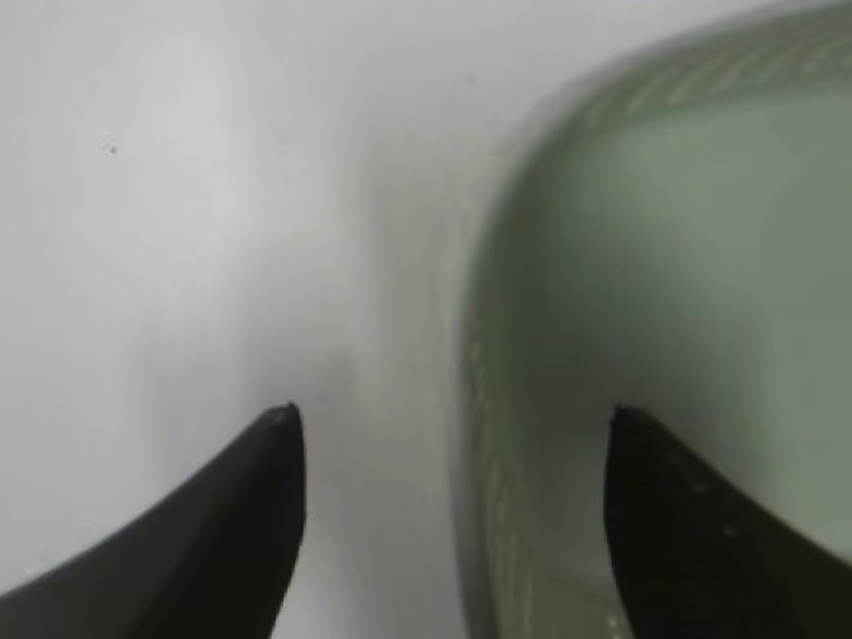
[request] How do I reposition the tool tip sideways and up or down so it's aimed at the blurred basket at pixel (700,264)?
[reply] 0.055 m to the right and 0.017 m up
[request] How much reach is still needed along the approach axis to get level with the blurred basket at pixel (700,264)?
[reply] 0.048 m
